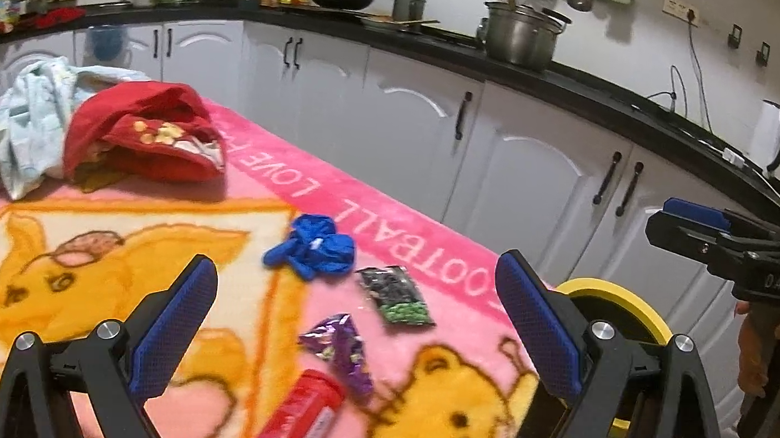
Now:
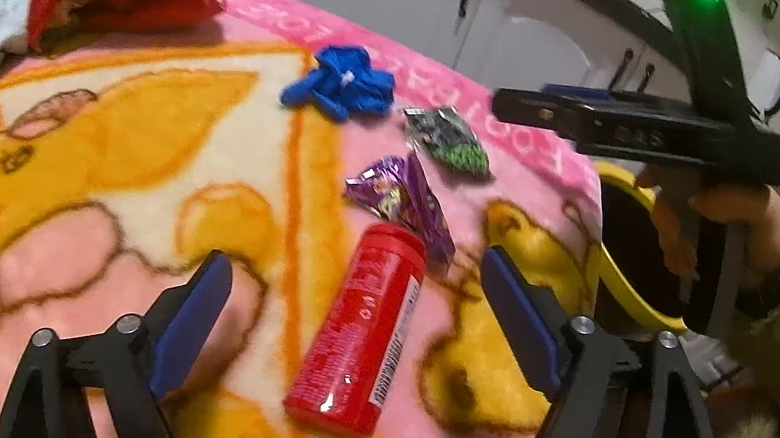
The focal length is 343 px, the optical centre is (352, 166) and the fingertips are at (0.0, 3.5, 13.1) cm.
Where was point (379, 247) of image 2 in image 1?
[305, 386]
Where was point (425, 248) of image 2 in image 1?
[342, 388]
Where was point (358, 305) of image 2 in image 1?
[282, 421]
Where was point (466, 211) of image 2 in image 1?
[400, 354]
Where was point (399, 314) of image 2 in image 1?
[310, 430]
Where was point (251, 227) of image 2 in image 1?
[229, 361]
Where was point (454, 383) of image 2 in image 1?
out of view
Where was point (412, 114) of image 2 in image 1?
[367, 273]
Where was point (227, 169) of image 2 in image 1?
[217, 316]
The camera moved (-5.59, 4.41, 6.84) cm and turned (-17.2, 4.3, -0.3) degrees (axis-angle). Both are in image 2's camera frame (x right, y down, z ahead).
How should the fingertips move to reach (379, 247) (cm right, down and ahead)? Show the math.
In image 1: (305, 386)
Lens distortion: too large to triangulate
Depth by eye ≈ 14.2 cm
Right of the camera ≈ 1.2 cm
Down from the camera ≈ 3.5 cm
Offset = (right, down, depth) - fingertips = (1.2, 3.5, 14.2) - (0.0, 3.5, 13.1) = (1.2, 0.0, 1.1) cm
Between the fingers? maybe
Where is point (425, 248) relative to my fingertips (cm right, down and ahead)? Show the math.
In image 1: (342, 388)
Lens distortion: noticeable, but triangulation still works here
Without the rotation = (342, 388) rotated by (17.2, -4.3, 0.3) degrees = (318, 263)
Shift in x = 318 - 425 = -107 px
Pixels from centre = 318 - 352 = -34 px
Depth = (focal length * move right - pixels from centre * move ahead) / shift = (343 * (-5.59) - (-34) * 6.84) / (-107) = (-1917.37 - (-232.56)) / (-107) = -1684.81 / (-107) = 15.7 cm
Right of the camera ≈ 3.5 cm
Down from the camera ≈ 4.0 cm
Offset = (right, down, depth) - fingertips = (3.5, 4.0, 15.7) - (0.0, 3.5, 13.1) = (3.5, 0.5, 2.6) cm
Between the fingers? no
